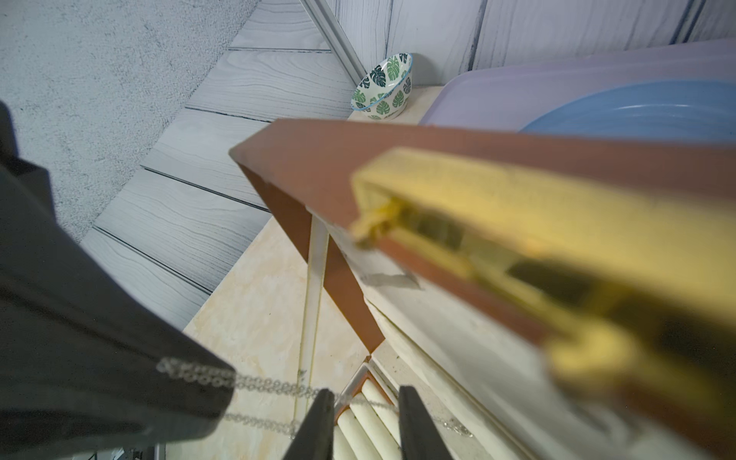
Guess how far pixel (200,220) is from the lens. In centimetres, please. Reply in plain English.
53.4 cm, roughly.

If you stretched a string from pixel (94,64) straight to pixel (408,69), how long would it be? In centimetres, please. Reply in plain English.
Looks like 47.2 cm.

I need the actual distance from pixel (92,148) to pixel (631,37), not the on-screen one. In centimetres, please. Reply in plain English.
Around 72.3 cm, point to point.

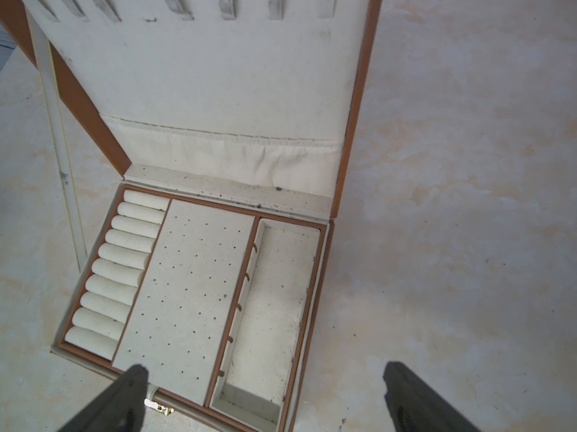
Guess how far pixel (131,226) is from the lens. In centimetres, please. Reply in plain English.
21.8 cm, roughly.

If you stretched a string from pixel (359,284) straight to pixel (272,75), how long would it be? In centimetres, please. Reply in plain English.
Looks like 18.8 cm.

I need the actual distance from pixel (498,252) to pixel (131,226), not the on-screen one. In centimetres, please. Reply in plain English.
Around 34.7 cm, point to point.

